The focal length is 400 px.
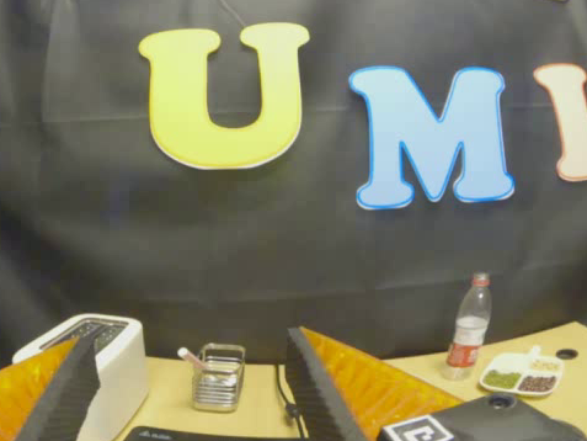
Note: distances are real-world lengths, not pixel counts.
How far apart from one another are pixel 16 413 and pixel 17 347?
2.928 feet

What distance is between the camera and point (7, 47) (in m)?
0.662

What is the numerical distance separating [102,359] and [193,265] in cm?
32.3

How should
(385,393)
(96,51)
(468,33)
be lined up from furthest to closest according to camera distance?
(468,33) > (96,51) > (385,393)

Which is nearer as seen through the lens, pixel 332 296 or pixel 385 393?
pixel 385 393

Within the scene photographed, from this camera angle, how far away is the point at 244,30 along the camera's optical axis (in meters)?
0.732

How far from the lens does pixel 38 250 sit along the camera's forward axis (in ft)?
2.334

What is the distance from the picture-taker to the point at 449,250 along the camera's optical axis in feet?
2.606

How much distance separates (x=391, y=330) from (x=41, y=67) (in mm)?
1018

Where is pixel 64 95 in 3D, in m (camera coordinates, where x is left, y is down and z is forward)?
(0.479, -0.300, 0.692)

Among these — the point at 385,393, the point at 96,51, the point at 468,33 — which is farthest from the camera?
the point at 468,33

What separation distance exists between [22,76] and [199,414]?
2.899 ft

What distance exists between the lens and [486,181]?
79.3 cm

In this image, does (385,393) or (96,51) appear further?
(96,51)

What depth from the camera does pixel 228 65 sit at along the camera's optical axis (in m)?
0.743

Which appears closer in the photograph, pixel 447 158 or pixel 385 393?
pixel 385 393

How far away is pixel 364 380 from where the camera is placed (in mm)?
120

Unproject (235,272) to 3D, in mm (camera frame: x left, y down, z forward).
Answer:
(109, 117, 760)

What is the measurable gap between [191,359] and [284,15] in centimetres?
77.7

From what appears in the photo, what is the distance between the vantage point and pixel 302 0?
746mm

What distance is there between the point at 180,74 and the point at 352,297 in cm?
62.2

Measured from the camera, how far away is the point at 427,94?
30.94 inches

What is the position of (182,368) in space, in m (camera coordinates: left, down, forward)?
(0.204, 0.353, 0.738)
